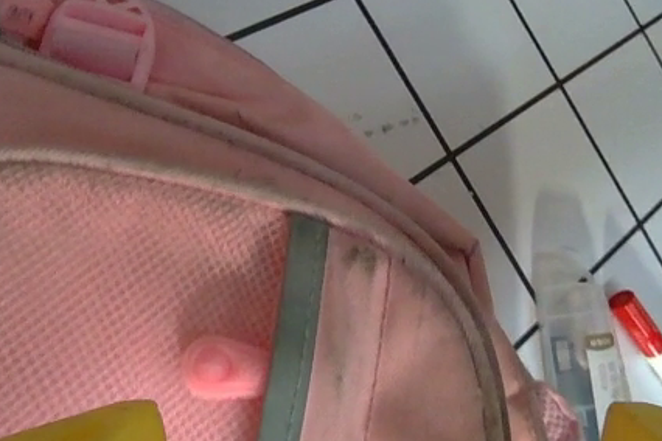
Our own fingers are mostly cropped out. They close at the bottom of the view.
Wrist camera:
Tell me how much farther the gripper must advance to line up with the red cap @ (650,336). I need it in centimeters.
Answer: 21 centimeters
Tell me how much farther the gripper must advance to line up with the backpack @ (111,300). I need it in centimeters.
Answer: 6 centimeters
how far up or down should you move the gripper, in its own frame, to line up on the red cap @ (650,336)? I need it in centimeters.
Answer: down: 14 centimeters
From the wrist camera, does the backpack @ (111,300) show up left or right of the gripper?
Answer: left
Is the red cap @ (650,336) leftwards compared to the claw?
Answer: no
